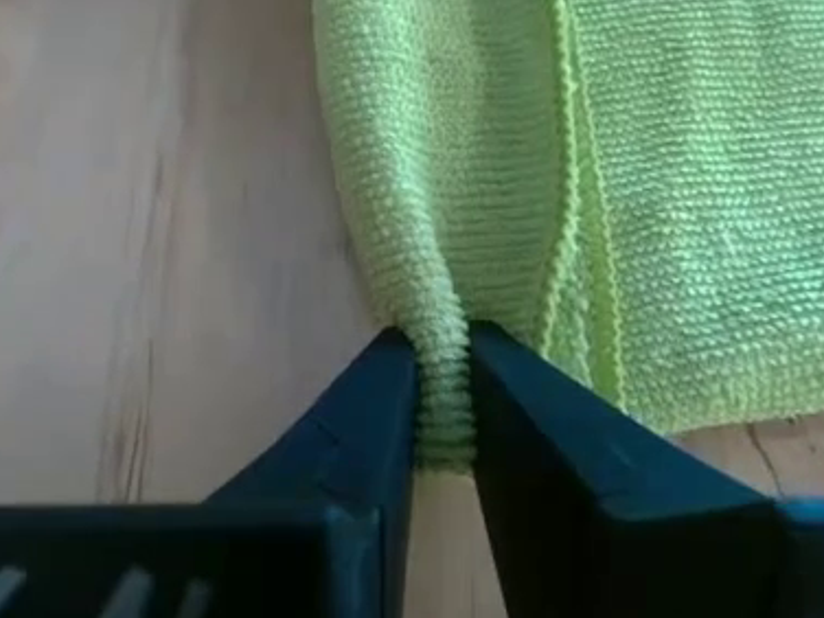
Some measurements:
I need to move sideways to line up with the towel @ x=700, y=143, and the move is 4.1 centimeters to the right.
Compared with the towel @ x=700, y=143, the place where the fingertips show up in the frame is lower.
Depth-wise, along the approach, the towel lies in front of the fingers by 1.3 centimeters.
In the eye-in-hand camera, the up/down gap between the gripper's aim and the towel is 3.0 centimeters up.
